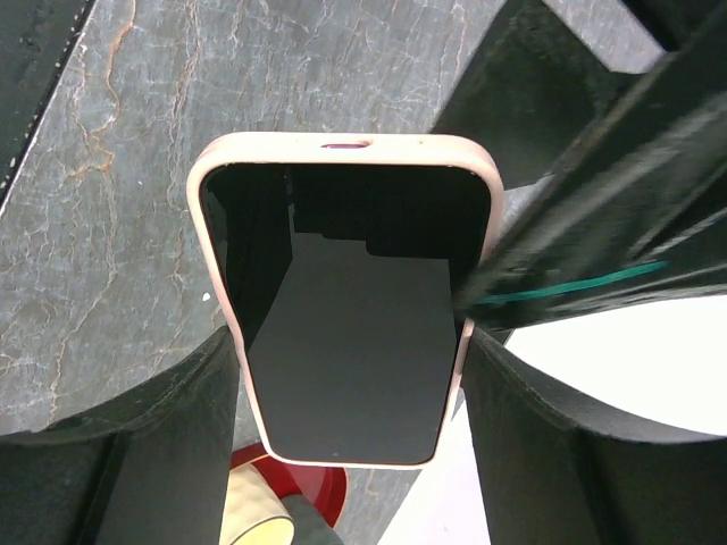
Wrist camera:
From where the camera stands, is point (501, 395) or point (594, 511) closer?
It's point (594, 511).

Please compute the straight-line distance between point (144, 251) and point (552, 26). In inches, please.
I'd say 11.6 inches.

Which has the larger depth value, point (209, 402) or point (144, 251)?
Point (144, 251), it's more distant.

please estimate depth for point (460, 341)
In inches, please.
I'd say 5.3 inches.

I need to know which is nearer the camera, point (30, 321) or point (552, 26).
Point (552, 26) is nearer.

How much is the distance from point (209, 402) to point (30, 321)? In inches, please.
~10.5 inches

